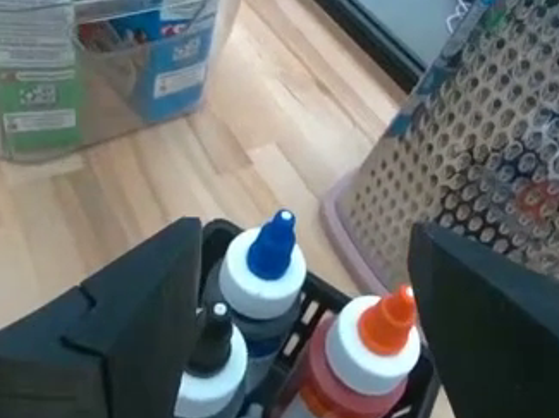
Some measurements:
To line up with the basket at x=128, y=86, should the gripper slide right or left?
[A] right [B] left
B
To be at the basket at x=128, y=86, must the white cap at x=368, y=372 go farther from the camera or closer to it?
[A] farther [B] closer
A
Left or right in the image: which way should the white cap at x=368, y=372 be moved to line up with the gripper?
[A] right [B] left
B
Tell me whether the white cap at x=368, y=372 needs to go down or up in the image to reach the basket at x=128, y=86.
[A] up [B] down
A
